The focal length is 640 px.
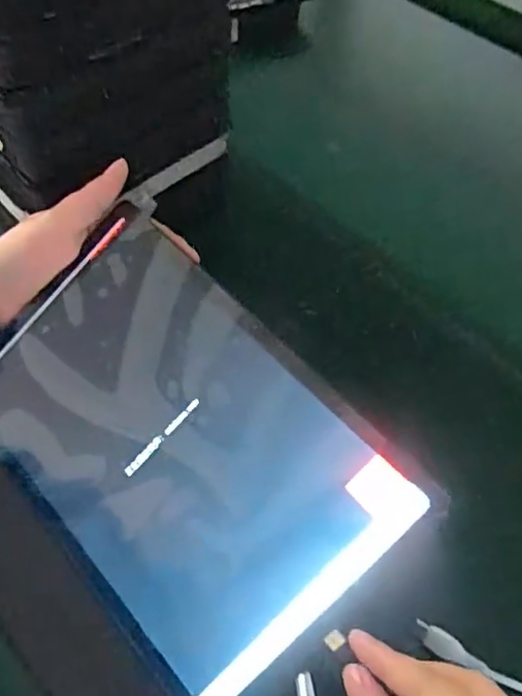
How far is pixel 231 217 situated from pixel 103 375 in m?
0.29

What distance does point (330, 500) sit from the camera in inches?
11.27

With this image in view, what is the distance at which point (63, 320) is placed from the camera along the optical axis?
36.0 cm

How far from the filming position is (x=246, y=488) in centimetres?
29.7

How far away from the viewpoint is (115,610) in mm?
298

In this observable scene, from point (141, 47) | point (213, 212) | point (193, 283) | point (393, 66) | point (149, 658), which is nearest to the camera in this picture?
point (149, 658)

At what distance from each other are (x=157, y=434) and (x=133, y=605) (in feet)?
0.28

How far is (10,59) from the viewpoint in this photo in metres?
0.35

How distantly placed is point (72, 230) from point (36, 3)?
111mm

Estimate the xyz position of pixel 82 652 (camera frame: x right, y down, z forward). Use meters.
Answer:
(-0.086, 0.146, 0.292)

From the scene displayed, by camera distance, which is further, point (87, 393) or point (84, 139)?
point (84, 139)

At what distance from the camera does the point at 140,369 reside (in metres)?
0.34

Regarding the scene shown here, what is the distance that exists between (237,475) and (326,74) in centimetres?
47.3

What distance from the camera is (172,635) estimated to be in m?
0.29

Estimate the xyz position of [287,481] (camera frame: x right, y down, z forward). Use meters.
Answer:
(0.012, 0.062, 0.293)

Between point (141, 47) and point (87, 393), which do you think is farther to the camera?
point (141, 47)

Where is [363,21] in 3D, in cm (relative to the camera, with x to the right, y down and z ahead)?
(9.7, -31.3, 65.9)

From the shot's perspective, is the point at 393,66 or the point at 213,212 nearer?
the point at 213,212

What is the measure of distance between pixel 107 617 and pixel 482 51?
23.65 inches

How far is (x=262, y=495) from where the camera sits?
0.966 ft

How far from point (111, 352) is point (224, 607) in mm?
146

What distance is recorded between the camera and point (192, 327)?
332 millimetres

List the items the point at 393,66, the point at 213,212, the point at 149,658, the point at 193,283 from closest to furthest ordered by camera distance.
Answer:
the point at 149,658 → the point at 193,283 → the point at 213,212 → the point at 393,66
